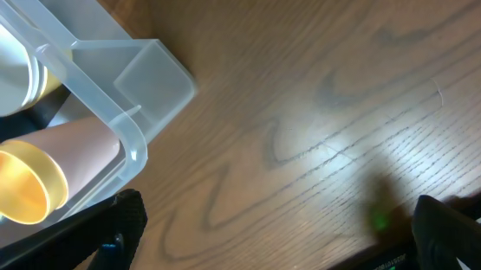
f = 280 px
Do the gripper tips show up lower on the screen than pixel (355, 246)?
No.
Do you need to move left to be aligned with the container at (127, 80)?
Yes.
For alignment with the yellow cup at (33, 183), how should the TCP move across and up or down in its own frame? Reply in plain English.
The gripper should go 0.198 m to the left and 0.075 m down.
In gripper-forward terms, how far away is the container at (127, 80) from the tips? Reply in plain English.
Approximately 0.217 m.
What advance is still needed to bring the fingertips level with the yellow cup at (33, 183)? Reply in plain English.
0.110 m in the pointing direction.
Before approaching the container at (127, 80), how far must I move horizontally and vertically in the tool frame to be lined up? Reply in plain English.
To line the gripper up with the container at (127, 80) in its own frame, it should move 0.160 m to the left and 0.023 m down.
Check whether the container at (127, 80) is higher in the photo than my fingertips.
Yes.
